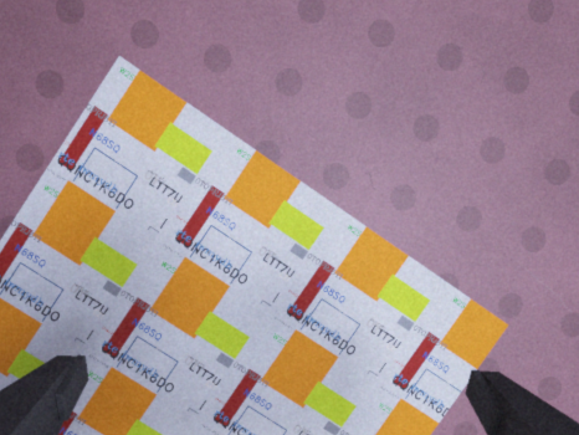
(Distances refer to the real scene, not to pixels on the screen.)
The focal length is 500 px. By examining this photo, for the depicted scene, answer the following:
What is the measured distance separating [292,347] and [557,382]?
127mm

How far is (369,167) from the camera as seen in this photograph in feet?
0.736

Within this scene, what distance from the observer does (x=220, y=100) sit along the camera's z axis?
21.7 cm

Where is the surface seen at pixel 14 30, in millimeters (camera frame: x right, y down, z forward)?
(-115, -78, 207)

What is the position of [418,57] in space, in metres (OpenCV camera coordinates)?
(0.056, -0.069, 0.225)

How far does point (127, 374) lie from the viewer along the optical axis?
214 millimetres

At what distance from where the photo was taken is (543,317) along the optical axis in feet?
0.771

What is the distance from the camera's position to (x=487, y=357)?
23.3cm

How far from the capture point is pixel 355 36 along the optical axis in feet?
0.728

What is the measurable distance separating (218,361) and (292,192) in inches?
3.25

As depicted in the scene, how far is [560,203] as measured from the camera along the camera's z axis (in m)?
0.234

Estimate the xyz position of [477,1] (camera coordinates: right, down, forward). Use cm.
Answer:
(8.1, -9.3, 22.7)

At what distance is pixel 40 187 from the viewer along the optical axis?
0.208 m

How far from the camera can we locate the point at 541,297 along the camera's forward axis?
0.770ft
